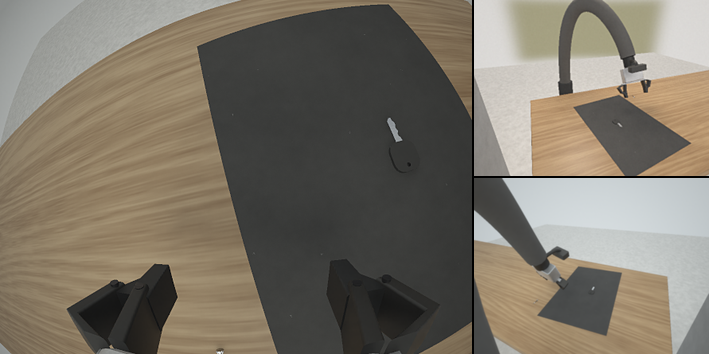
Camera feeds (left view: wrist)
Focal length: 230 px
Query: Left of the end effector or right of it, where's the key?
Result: Right.
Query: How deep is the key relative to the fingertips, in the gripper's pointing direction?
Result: 73 millimetres.
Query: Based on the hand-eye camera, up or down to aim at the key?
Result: Up.
